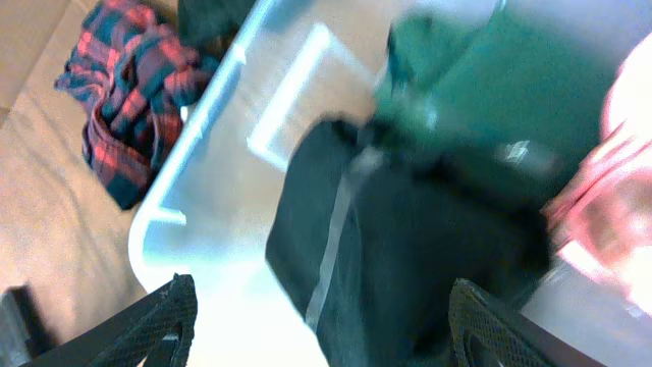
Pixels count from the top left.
Is it false that the green garment at x=492, y=91 sits left of the photo's centre? Answer: yes
If this photo were printed mirror-reversed across a two-page spread, which page would the black garment at x=426, y=236 be on, right or left? Answer: left
